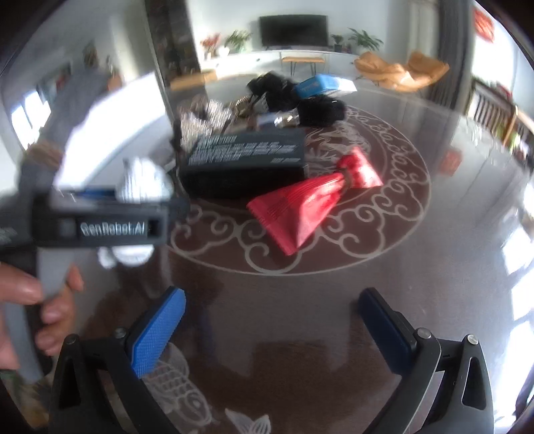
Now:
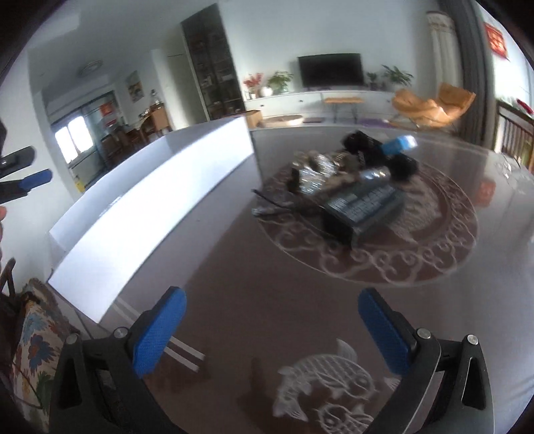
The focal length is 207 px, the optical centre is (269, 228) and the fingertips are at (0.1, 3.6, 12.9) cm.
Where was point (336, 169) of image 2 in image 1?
[234, 117]
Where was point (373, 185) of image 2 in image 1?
[268, 131]
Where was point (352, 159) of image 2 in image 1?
[259, 105]
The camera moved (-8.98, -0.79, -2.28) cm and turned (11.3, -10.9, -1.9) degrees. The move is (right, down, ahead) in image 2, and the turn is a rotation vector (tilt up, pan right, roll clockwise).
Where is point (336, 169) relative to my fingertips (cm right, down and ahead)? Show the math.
Same point in image 1: (234, 117)
Lens distortion: too large to triangulate
Estimated depth ~ 29.8 cm
Right of the camera ~ 10.4 cm
Down from the camera ~ -9.1 cm
From the fingertips = (right, down, depth) - fingertips = (10.4, -9.1, 29.8) - (0.1, 3.6, 12.9) = (10.3, -12.7, 16.9) cm
If I closed now, would that point be between the fingertips? no
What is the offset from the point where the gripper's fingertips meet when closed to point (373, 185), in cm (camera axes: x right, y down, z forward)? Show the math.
Same point in image 1: (268, 131)
Lens distortion: too large to triangulate
Estimated depth ~ 22.4 cm
Right of the camera ~ 12.6 cm
Down from the camera ~ -5.3 cm
From the fingertips = (right, down, depth) - fingertips = (12.6, -5.3, 22.4) - (0.1, 3.6, 12.9) = (12.5, -8.9, 9.5) cm
If I closed now, would that point be between the fingertips? no
